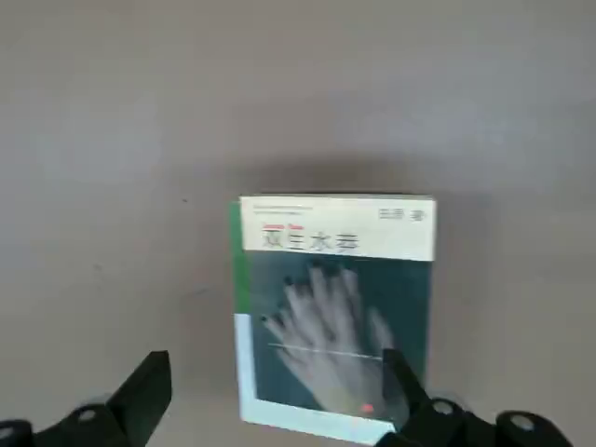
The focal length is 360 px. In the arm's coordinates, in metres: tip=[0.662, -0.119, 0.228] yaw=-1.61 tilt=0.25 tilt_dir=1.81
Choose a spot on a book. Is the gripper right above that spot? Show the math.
Book: pixel (331, 267)
Going straight down, the gripper lands at: (334, 254)
Gap right in the image ≈ -0.002 m
Gap up in the image ≈ -0.013 m
Image right, in the arm's axes = (cos(yaw), sin(yaw)) = (cos(-1.61), sin(-1.61)) = (-0.039, -0.999)
Image up, in the arm's axes = (-sin(yaw), cos(yaw)) = (0.999, -0.039)
Move = gap right · image right + gap up · image up = -0.002 · (-0.039, -0.999) + (-0.013) · (0.999, -0.039) = (-0.013, 0.003) m
Target = tip + move = (0.662, -0.119) + (-0.013, 0.003) = (0.649, -0.116) m
Distance to move = √((-0.013)² + 0.003²) = 0.013 m
Lined up (within 0.02 m)? 0.013 < 0.02, so yes
